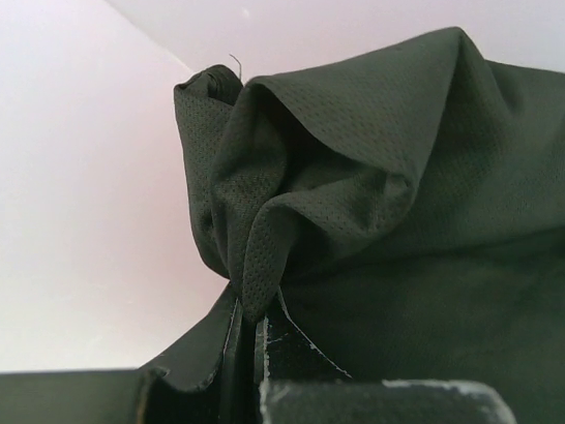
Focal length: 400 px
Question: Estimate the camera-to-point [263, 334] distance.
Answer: 94 millimetres

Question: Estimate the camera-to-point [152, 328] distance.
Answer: 358 millimetres

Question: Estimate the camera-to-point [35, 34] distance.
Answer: 265 millimetres

